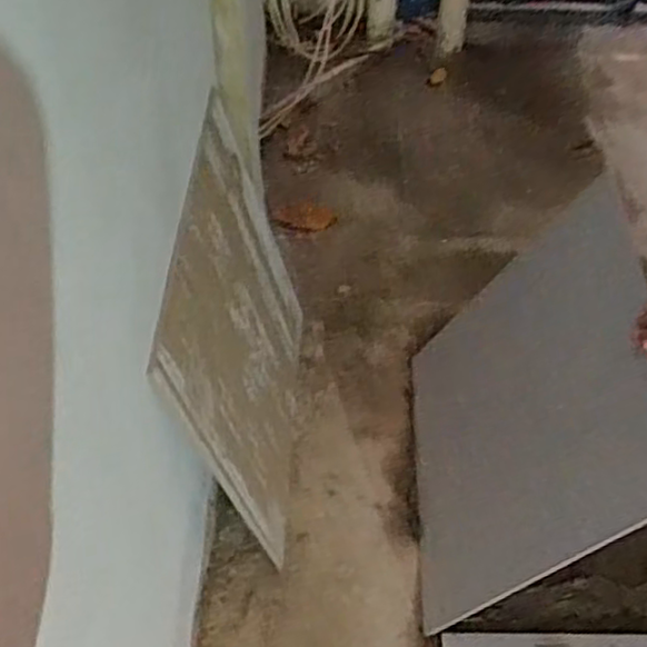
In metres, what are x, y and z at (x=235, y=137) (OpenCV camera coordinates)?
(-0.155, -0.326, 1.393)

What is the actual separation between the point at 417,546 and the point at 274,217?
0.92m

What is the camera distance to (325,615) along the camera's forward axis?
1.35 m

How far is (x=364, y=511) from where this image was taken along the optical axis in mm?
1474

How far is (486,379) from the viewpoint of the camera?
138.8 centimetres

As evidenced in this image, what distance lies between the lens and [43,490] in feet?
2.06

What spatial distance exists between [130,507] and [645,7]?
2.18 meters

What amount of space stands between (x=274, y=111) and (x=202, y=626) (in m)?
1.43

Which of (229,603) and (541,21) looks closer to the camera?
(229,603)

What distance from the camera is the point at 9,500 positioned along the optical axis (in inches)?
22.40

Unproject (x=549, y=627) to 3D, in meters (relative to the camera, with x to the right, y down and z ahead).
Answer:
(0.407, 0.547, 1.404)

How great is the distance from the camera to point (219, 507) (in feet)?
4.65

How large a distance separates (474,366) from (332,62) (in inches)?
49.22

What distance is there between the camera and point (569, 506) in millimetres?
1179

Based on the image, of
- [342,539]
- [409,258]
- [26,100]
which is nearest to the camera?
[26,100]

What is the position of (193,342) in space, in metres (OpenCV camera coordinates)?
(-0.183, 0.028, 1.116)

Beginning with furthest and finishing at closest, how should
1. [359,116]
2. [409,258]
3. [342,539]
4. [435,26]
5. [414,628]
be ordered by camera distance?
[435,26] > [359,116] > [409,258] > [342,539] > [414,628]

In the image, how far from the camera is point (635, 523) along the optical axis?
1.07 metres

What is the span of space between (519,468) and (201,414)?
535 millimetres

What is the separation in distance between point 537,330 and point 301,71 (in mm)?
1323

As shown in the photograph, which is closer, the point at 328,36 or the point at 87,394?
the point at 87,394

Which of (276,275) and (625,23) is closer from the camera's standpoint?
(276,275)

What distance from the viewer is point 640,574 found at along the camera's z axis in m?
1.38
